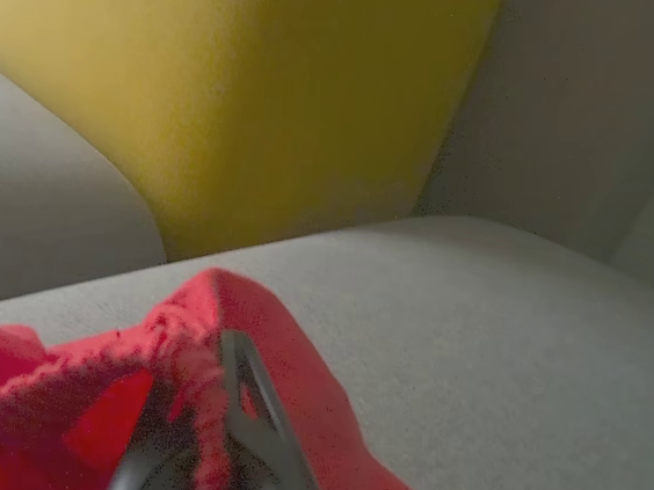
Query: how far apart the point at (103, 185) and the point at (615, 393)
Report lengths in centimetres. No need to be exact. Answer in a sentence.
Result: They're about 41 cm apart.
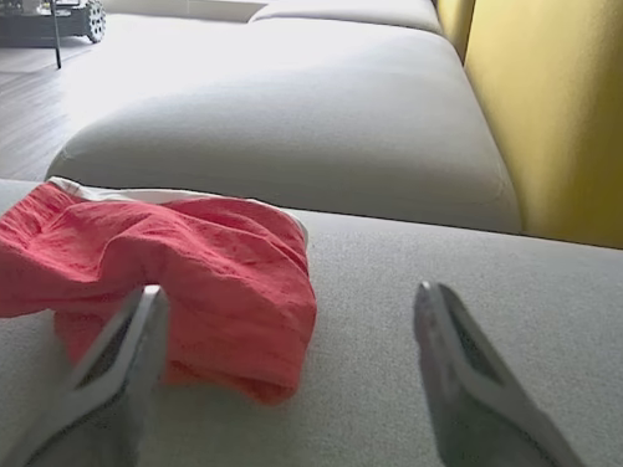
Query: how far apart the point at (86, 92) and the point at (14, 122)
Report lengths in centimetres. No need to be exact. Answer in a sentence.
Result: They're about 43 cm apart.
